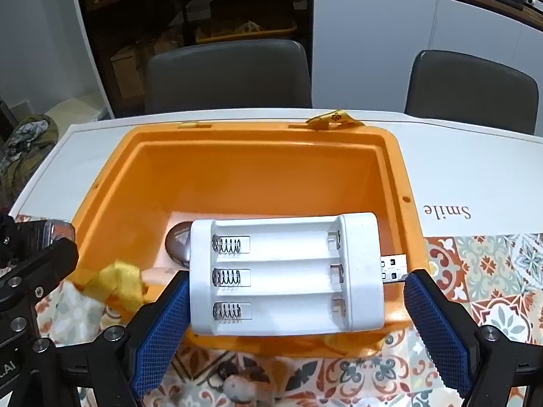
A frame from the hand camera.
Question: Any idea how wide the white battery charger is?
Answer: 47mm

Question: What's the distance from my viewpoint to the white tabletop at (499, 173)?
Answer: 454mm

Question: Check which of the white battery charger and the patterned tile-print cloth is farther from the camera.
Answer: the patterned tile-print cloth

